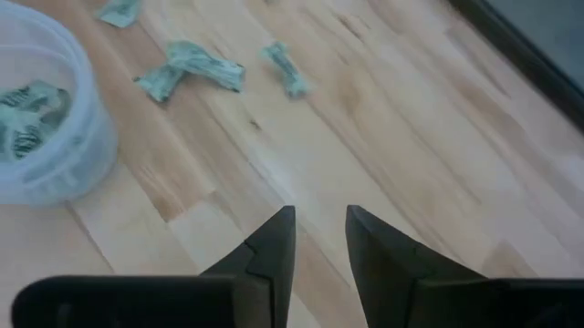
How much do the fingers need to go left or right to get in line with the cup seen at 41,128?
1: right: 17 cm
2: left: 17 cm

2: left: 17 cm

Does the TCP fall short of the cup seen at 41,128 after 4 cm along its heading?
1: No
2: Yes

2: Yes

